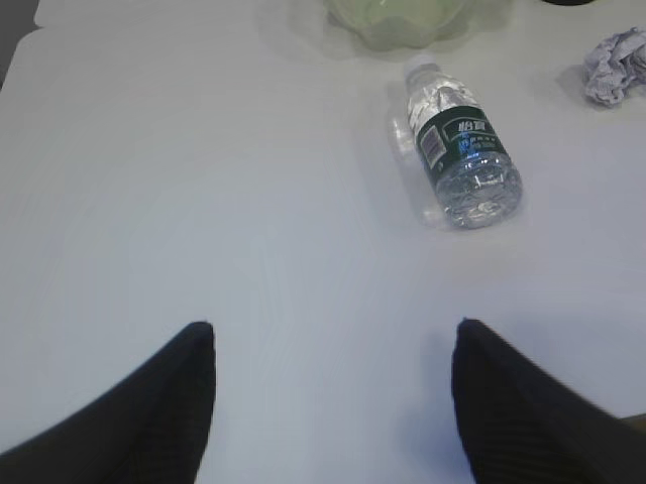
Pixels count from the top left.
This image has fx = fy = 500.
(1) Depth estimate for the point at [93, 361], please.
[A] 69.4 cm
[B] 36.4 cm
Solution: B
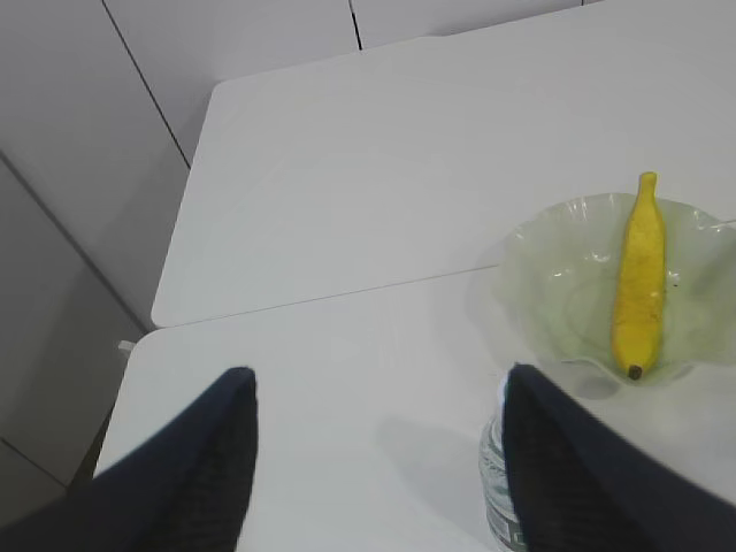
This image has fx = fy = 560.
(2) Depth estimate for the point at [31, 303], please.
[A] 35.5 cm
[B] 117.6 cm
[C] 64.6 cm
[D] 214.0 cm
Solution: B
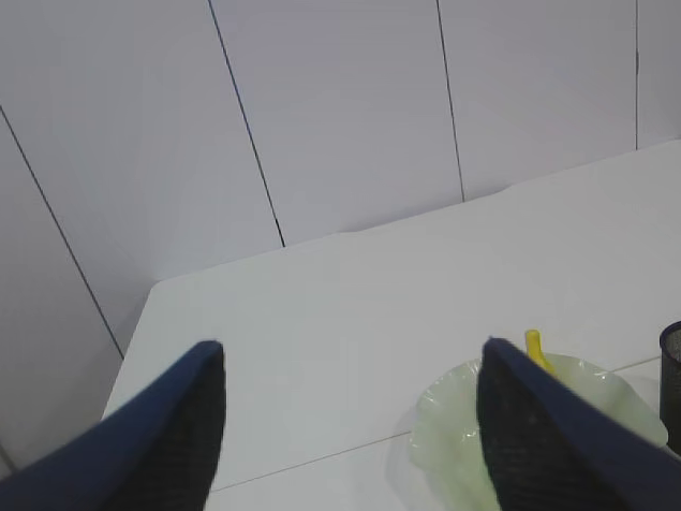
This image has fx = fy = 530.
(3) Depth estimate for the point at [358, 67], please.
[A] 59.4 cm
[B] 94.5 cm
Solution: B
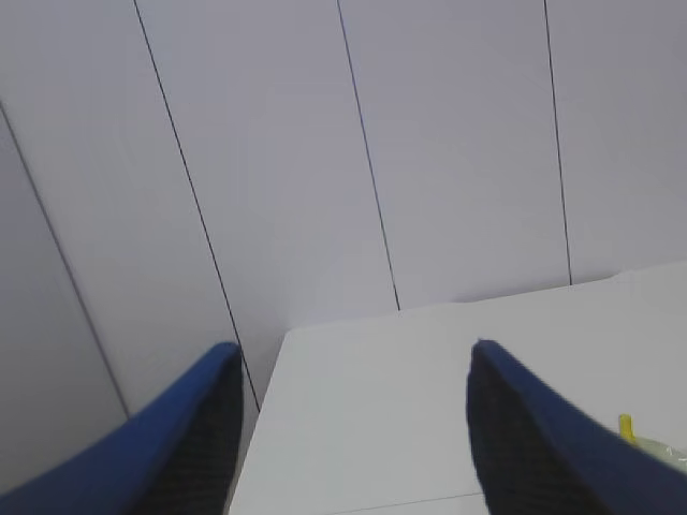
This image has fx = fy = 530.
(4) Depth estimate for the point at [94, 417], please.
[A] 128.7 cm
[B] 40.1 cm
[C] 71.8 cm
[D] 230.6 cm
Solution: A
